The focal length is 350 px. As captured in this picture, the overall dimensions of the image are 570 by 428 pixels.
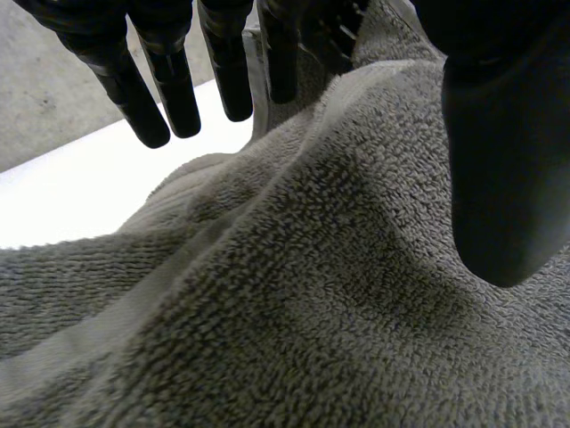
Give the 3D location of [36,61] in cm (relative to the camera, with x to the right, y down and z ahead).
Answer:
(-42.1, -26.2, 58.6)

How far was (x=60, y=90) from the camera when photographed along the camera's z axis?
2.031 ft

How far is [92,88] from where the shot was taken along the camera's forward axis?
65.8 cm

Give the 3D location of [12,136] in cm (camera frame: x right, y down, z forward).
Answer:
(-45.8, -13.4, 58.1)

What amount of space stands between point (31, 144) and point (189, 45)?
0.40 metres

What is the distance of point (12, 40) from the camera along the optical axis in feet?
1.83

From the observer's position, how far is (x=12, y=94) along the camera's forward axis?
570 millimetres

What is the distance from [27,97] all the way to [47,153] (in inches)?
3.76

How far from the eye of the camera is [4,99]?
0.56m

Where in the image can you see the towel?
[294, 304]

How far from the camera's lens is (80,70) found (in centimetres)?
63.7

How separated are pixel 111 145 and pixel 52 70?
0.18m

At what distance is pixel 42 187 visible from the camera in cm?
49.2

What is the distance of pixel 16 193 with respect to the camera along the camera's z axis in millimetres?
492

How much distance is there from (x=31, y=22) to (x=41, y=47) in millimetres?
37
